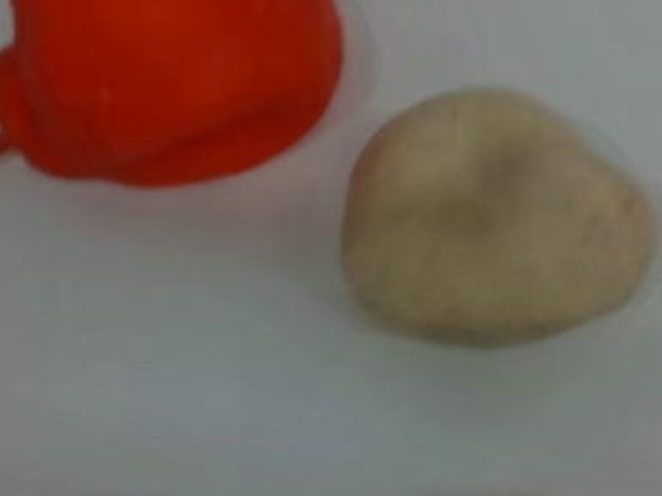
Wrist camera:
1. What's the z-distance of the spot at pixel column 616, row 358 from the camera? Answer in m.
0.237 m.
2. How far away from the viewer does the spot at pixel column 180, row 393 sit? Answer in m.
0.261 m.
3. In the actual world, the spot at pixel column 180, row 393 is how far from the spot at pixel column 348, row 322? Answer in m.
0.046 m.
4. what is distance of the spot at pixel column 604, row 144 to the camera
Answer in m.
0.255 m.
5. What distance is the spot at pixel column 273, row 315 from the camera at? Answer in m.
0.263 m.
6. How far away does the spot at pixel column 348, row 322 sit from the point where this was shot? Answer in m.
0.257 m.
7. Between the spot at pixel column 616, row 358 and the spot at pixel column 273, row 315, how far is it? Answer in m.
0.084 m.
